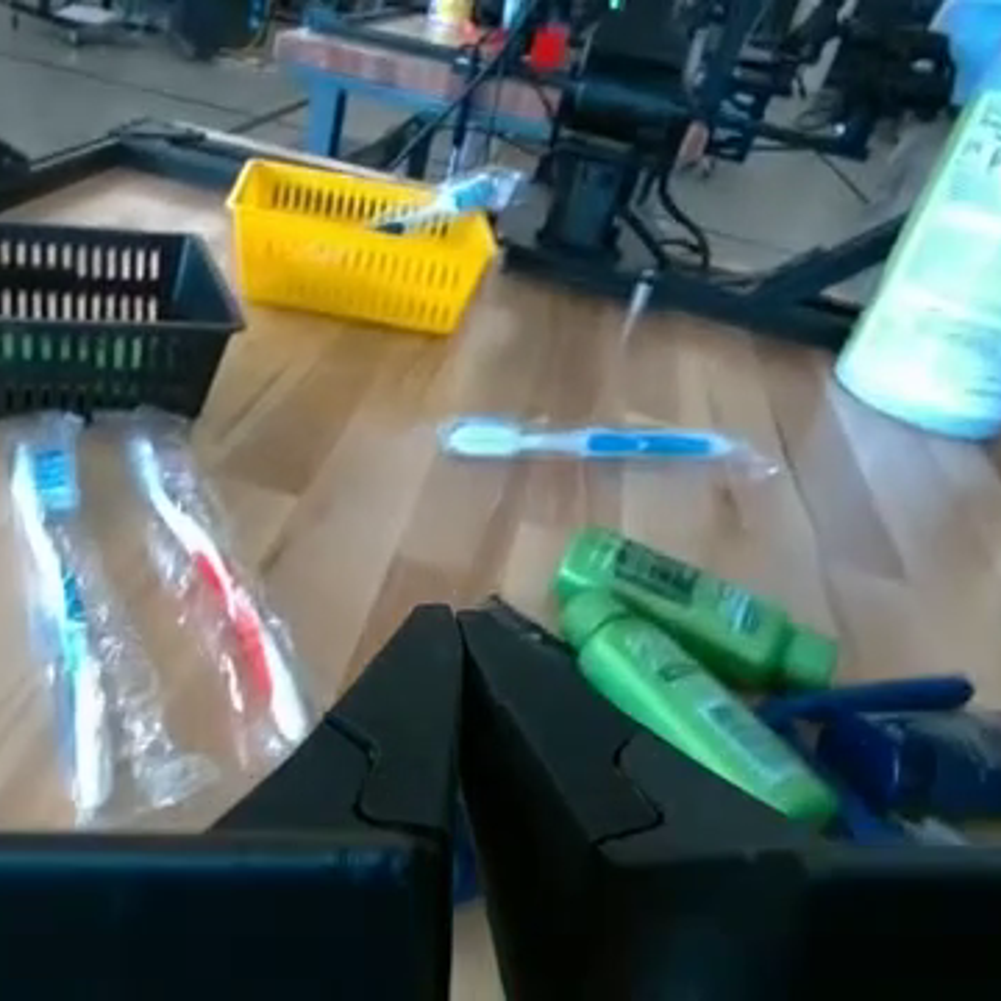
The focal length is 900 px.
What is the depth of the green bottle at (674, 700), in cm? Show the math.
Real size: about 10.0 cm
Edges: (565, 604), (816, 824)
Apparent size = sqrt((816 - 565)^2 + (824 - 604)^2) = 334 px
Depth = focal length * real size / apparent size = 900 * 10.0 / 334 = 26.9 cm
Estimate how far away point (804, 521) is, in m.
0.431
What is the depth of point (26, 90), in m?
3.918
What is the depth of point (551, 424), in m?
0.466
